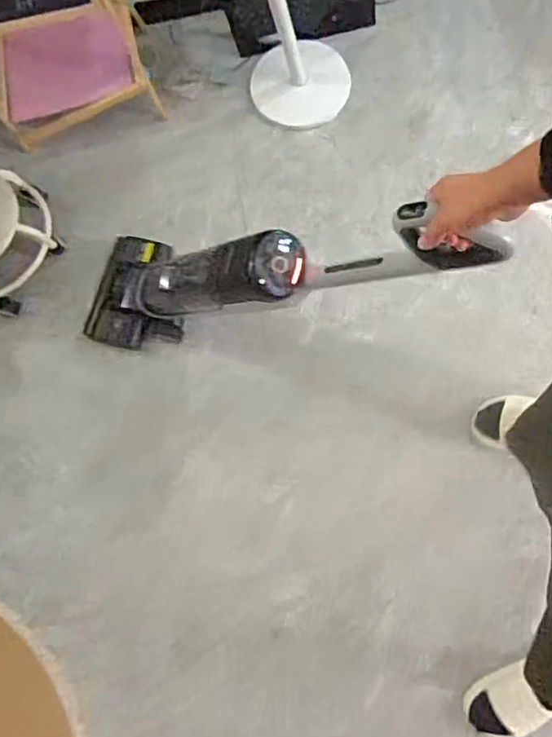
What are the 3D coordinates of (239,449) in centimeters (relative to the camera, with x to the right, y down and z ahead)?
(-7.2, 19.1, 162.4)

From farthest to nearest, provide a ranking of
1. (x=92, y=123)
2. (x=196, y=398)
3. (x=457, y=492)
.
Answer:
(x=92, y=123) > (x=196, y=398) > (x=457, y=492)

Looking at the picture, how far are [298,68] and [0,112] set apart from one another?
858mm

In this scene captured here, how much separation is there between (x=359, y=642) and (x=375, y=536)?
23.1cm

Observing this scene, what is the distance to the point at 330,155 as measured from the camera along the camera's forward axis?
178.2cm

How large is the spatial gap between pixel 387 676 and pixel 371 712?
0.087 m

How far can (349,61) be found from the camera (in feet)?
5.845

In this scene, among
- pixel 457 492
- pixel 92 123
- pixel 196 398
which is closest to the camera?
pixel 457 492

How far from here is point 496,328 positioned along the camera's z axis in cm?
154.2

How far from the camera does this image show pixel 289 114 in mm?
1800

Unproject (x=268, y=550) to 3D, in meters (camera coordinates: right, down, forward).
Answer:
(0.001, 0.421, 1.548)

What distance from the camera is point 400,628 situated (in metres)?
1.450

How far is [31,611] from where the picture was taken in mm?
1630

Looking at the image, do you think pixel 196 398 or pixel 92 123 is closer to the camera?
pixel 196 398

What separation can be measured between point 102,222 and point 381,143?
848 millimetres

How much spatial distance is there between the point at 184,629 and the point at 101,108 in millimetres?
1399

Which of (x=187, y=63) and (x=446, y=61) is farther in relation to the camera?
(x=187, y=63)

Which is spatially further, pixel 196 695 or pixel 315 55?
pixel 315 55

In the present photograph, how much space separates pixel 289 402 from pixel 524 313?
63.7cm

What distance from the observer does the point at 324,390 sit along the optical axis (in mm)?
1612

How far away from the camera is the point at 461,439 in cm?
153.0

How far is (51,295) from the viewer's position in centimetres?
186.6

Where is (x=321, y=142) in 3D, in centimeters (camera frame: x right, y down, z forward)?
(14.7, -65.9, 178.8)
